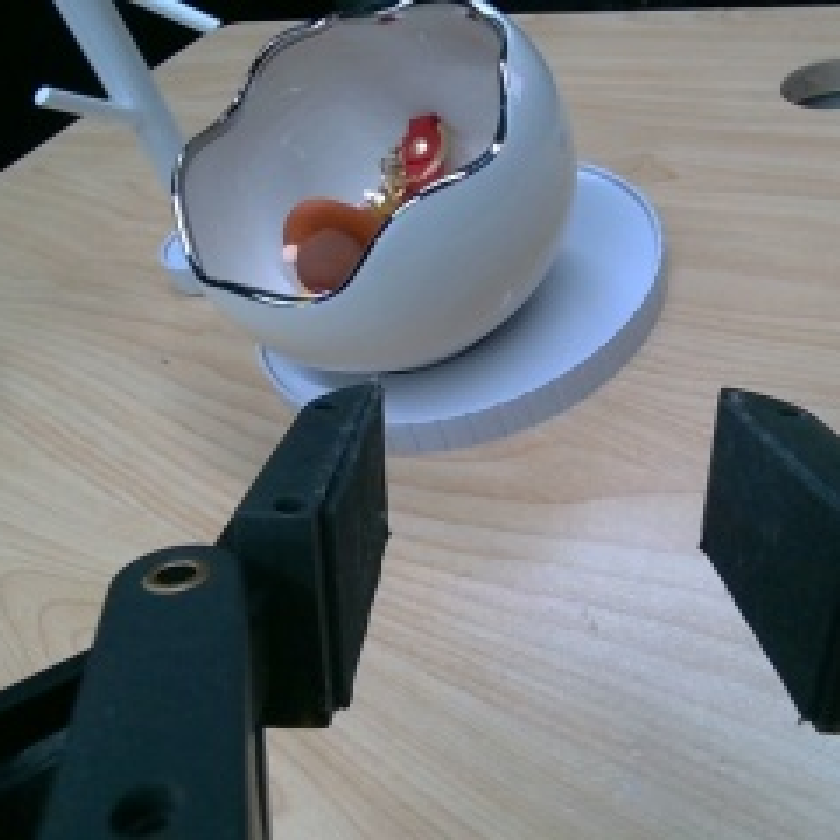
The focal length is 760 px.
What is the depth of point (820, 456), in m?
0.084
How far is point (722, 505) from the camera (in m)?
0.101
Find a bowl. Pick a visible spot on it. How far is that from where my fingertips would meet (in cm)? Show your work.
Where the fingertips would meet: pixel (544, 478), depth ≈ 11.2 cm
Bowl: pixel (390, 127), depth ≈ 30.4 cm
Forward = object depth - fingertip depth = 30.4 - 11.2 = 19.2 cm
Right of the fingertips ≈ -4.6 cm
Down from the fingertips ≈ -12.6 cm
Straight-line distance = sqrt(forward^2 + right^2 + down^2) = sqrt(19.2^2 + (-4.6)^2 + (-12.6)^2) = 23.4 cm
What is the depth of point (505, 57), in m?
0.211
